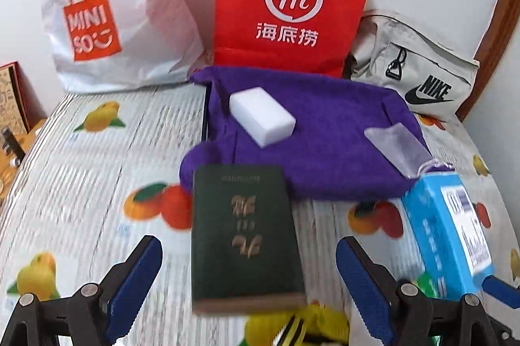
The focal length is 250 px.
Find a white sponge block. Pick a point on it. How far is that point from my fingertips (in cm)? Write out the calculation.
Where the fingertips would meet: pixel (249, 236), depth: about 13.1 cm
White sponge block: pixel (262, 116), depth: about 29.5 cm
Ahead = object depth - fingertip depth = 29.5 - 13.1 = 16.4 cm
Right of the fingertips: about 1.6 cm
Down from the fingertips: about -10.2 cm
Straight-line distance = sqrt(ahead^2 + right^2 + down^2) = sqrt(16.4^2 + 1.6^2 + (-10.2)^2) = 19.4 cm
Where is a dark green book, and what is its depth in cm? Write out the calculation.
Pixel: (246, 235)
Opposite edges: (191, 240), (296, 235)
Span in the image = sqrt((296 - 191)^2 + (240 - 235)^2) = 105 px
Real span: about 7.7 cm
Depth = focal length * real span / span in the image = 250 * 7.7 / 105 = 18.3 cm
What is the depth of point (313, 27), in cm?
32.6
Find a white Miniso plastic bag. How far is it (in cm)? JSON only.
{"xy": [105, 10], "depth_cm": 21.2}
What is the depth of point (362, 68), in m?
0.41
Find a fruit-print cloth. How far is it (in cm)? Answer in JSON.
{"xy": [93, 195], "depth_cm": 23.8}
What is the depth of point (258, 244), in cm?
17.0
